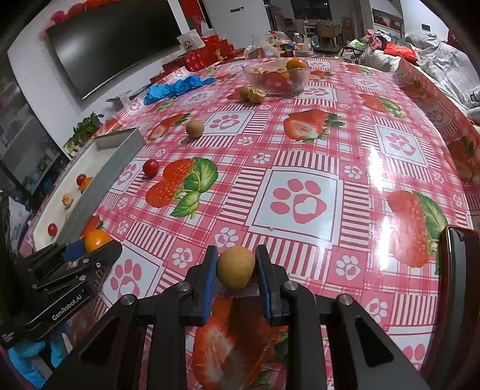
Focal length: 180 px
width (the small brown kiwi-like fruit): 2.2 cm
farther from viewpoint the physalis vs the small brown kiwi-like fruit: The physalis
